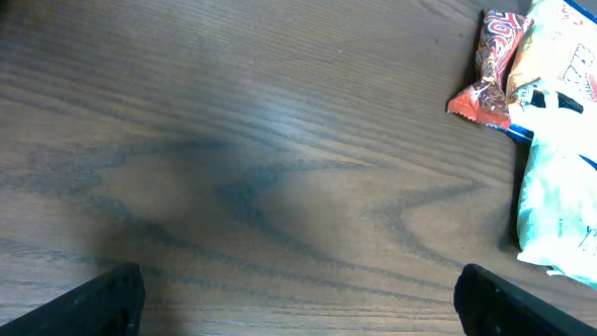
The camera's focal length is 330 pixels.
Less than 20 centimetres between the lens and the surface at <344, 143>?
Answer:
No.
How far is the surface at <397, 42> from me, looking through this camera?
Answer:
It's roughly 30.0 centimetres from the lens.
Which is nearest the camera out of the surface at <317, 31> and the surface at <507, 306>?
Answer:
The surface at <507, 306> sits closer.
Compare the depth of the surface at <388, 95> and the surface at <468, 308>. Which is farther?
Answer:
the surface at <388, 95>
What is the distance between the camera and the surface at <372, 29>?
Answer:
29.4 centimetres.
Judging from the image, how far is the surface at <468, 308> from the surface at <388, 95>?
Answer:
Estimated: 21.3 centimetres.
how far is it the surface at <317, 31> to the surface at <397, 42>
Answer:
Around 8.1 centimetres, point to point.
